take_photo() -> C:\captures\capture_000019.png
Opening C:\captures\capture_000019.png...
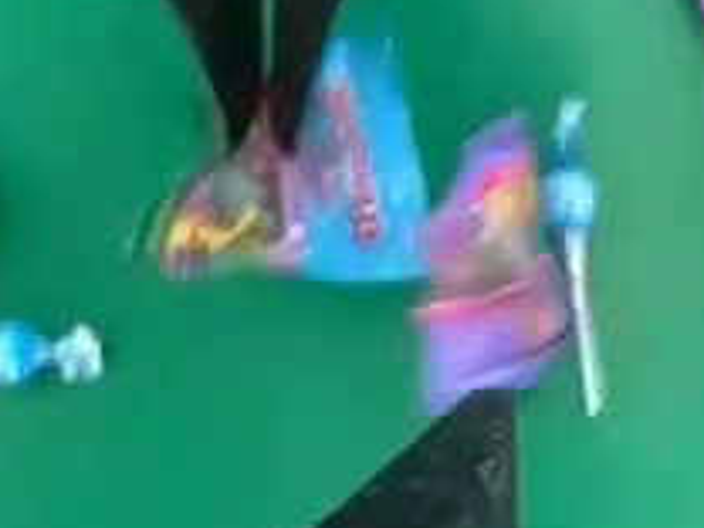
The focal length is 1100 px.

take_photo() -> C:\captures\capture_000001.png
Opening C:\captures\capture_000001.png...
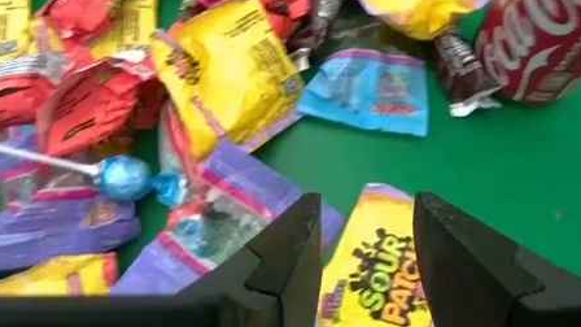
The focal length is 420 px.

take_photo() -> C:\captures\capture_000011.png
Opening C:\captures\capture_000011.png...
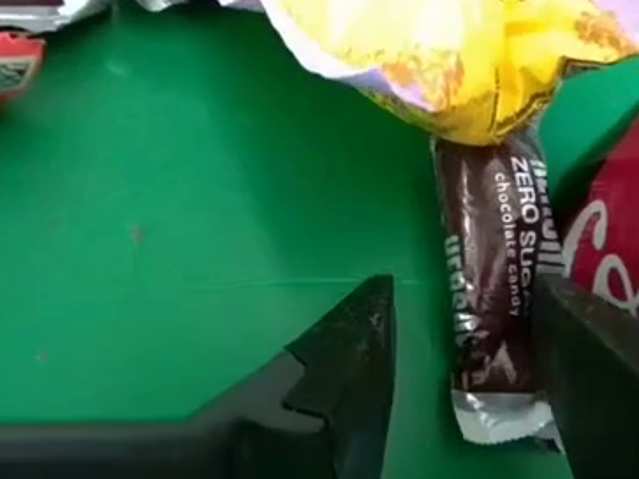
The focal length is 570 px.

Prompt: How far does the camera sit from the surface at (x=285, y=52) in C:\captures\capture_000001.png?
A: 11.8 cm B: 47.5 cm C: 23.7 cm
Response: C

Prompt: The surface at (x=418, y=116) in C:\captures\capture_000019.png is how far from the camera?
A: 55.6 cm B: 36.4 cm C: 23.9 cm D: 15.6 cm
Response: B

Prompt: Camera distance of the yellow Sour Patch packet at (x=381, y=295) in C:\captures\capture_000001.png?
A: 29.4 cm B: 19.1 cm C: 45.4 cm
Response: B

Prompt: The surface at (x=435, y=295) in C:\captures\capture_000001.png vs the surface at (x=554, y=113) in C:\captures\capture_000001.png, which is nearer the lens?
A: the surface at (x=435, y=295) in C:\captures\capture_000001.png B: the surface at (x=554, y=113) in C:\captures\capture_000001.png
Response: A

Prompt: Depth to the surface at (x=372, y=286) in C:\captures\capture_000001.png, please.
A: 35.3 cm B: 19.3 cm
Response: B

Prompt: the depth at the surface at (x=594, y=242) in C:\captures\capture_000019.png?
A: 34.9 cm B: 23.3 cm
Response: A

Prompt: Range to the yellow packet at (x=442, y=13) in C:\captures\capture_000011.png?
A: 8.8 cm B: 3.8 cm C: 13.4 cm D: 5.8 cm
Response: A

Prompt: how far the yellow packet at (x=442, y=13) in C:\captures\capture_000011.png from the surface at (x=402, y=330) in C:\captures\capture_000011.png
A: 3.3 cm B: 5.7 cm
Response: B

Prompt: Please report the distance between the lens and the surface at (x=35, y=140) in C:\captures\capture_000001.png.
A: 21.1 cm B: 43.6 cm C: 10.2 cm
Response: A

